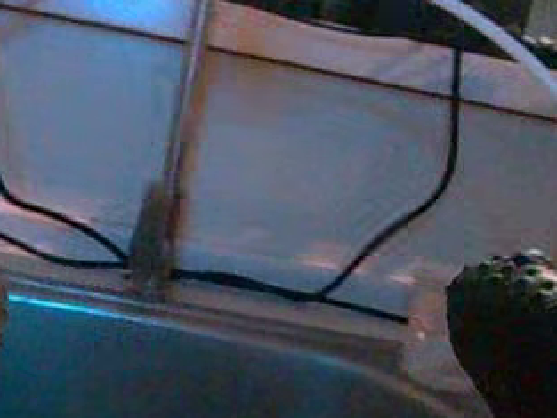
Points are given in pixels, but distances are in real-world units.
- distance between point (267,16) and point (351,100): 10 cm
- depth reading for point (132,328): 53 cm
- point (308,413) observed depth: 54 cm
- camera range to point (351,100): 60 cm
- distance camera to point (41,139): 57 cm
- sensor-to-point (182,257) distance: 61 cm
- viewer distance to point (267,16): 56 cm
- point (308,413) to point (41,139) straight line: 31 cm
